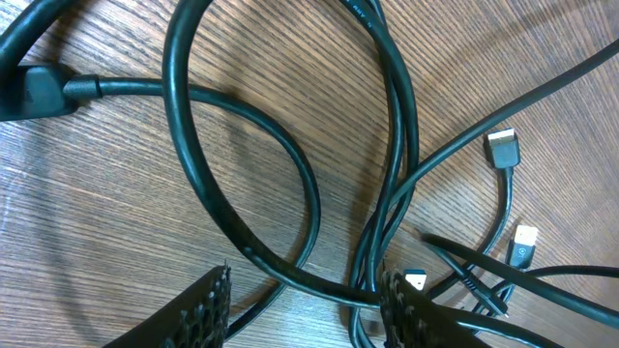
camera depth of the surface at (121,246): 12.2 centimetres
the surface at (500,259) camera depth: 23.8 centimetres
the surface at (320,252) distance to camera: 16.4 centimetres
